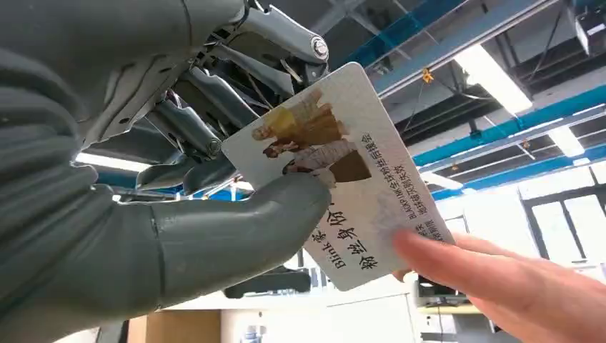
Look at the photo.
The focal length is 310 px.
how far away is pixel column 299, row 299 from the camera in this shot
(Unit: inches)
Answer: ~17.2 in
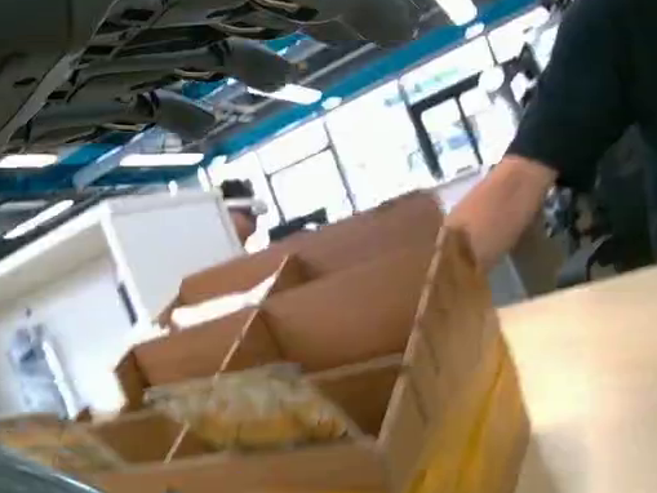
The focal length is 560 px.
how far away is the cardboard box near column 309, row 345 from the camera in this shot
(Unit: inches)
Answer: ~12.2 in
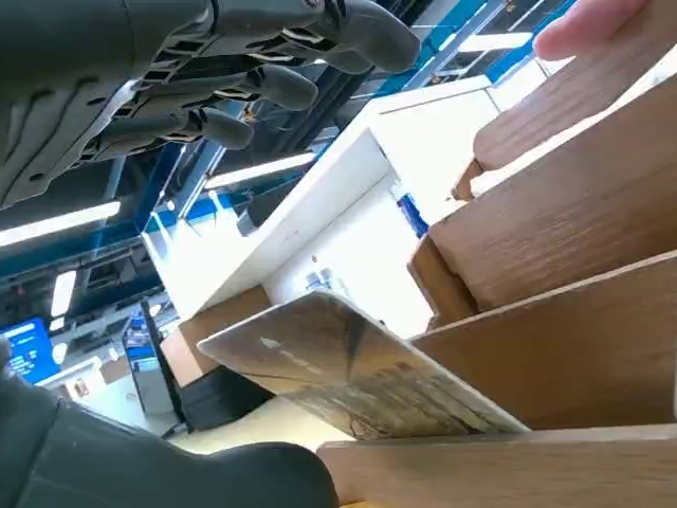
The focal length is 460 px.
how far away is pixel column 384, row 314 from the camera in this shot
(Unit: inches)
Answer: ~30.3 in
